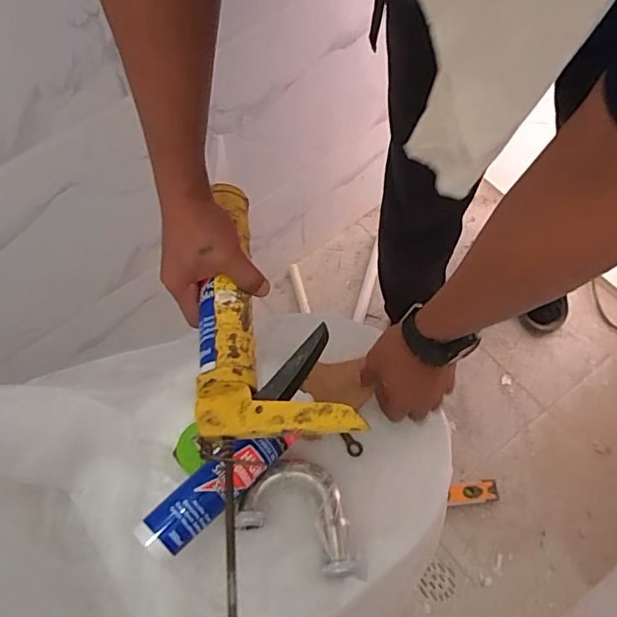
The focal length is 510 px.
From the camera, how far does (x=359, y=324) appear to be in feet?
3.547

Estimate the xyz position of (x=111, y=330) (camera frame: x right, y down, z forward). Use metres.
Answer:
(-0.351, 0.043, 0.916)

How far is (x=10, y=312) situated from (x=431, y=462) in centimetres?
64.2

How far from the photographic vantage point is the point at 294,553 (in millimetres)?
525

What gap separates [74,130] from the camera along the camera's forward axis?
0.655m

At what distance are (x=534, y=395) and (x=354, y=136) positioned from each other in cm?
60.6

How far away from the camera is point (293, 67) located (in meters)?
0.804

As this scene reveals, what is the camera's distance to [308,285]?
3.726ft

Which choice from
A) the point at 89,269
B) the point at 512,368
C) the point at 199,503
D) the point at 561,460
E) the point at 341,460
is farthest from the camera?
the point at 512,368

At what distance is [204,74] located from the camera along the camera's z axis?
1.441ft

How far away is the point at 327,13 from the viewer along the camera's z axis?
2.519 ft

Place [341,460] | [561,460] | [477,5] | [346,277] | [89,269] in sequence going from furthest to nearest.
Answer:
[346,277] > [561,460] > [89,269] > [341,460] > [477,5]

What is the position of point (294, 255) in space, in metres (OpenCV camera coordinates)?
(-0.032, -0.112, 1.145)

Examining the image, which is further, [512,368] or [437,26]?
[512,368]

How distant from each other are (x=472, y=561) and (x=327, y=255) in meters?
0.685

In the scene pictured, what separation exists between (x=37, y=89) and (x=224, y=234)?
1.011 ft

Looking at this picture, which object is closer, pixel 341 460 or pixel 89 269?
pixel 341 460

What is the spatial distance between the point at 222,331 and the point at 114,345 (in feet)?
1.818

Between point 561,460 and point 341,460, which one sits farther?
point 561,460

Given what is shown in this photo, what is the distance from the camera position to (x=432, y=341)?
0.476 metres

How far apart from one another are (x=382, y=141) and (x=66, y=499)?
32.77 inches

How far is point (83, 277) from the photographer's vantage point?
82.2 cm

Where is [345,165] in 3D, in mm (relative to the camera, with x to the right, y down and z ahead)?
(73, -276, 1044)
